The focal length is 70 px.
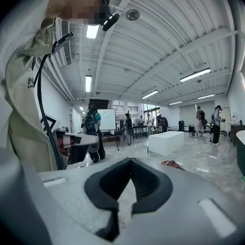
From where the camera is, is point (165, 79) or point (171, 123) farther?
point (171, 123)

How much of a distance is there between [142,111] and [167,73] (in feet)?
10.968

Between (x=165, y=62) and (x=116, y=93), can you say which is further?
(x=116, y=93)

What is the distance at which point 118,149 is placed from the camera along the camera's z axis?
2.864 metres

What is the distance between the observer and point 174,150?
6.559 ft

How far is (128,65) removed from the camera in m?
2.010

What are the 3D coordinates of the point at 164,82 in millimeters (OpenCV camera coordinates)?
(1974, -1952, 2824)

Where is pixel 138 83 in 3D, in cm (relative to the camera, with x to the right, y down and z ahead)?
(66.6, -172.6, 282.3)

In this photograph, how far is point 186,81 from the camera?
93.14 inches

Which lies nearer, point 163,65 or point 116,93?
point 163,65

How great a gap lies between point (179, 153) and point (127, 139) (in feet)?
7.829

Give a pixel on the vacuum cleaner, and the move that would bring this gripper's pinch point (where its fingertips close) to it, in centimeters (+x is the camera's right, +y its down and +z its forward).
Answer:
(171, 163), offset (66.4, 53.1, 66.3)

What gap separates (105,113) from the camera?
10.036 ft

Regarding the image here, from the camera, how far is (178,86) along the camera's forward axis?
2.849 meters

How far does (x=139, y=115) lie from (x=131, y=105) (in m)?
0.973

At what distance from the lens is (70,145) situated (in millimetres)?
186

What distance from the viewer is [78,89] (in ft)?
10.562

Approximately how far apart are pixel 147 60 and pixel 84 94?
11.746 ft
